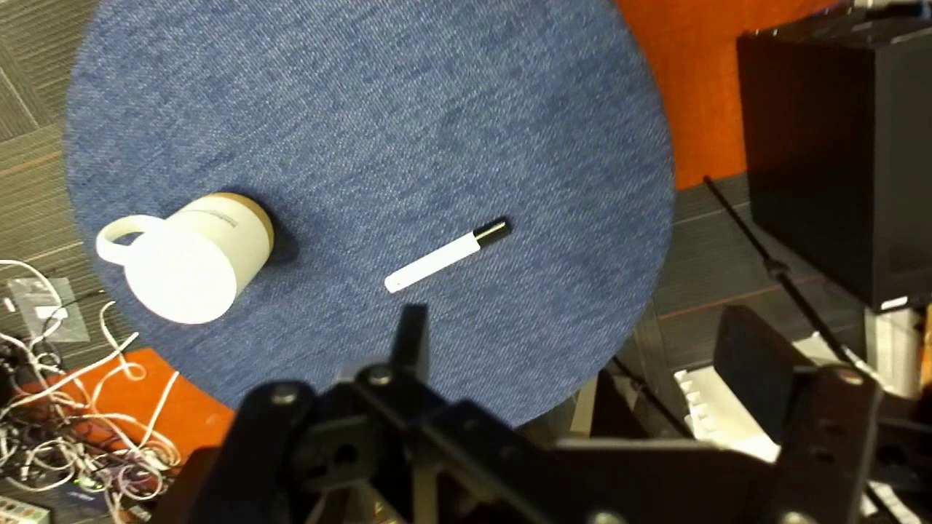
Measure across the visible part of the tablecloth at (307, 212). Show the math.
Actual size ≈ 59.2 cm
Edges: (76, 212), (673, 212)
Size in the image = 673 - 76 = 597 px
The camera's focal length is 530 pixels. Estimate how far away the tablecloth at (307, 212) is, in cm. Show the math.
Depth = focal length * actual size / size in the image = 530 * 59.2 / 597 = 52.6 cm
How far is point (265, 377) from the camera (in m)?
0.615
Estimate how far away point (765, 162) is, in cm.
125.8
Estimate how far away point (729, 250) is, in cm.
147.3
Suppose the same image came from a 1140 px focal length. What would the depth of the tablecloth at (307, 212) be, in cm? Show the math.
Depth = focal length * actual size / size in the image = 1140 * 59.2 / 597 = 113.0 cm
